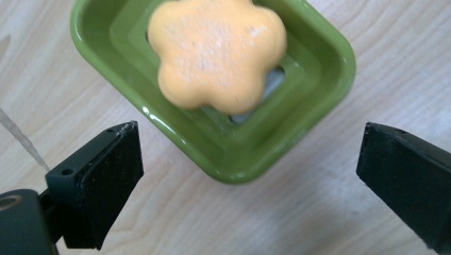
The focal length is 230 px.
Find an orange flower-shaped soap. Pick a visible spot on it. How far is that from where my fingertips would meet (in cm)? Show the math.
Where the fingertips would meet: pixel (246, 131), depth ≈ 11.2 cm
Orange flower-shaped soap: pixel (218, 38), depth ≈ 10.1 cm
Forward = object depth − fingertip depth = 10.1 − 11.2 = -1.1 cm
Right of the fingertips ≈ -1.3 cm
Down from the fingertips ≈ -4.1 cm
Straight-line distance = √(forward² + right² + down²) = √((-1.1)² + (-1.3)² + (-4.1)²) = 4.4 cm
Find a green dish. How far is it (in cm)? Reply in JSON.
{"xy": [232, 149], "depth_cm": 13.7}
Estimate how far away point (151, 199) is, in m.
0.170
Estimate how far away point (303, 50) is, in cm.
12.8
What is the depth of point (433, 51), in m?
0.127
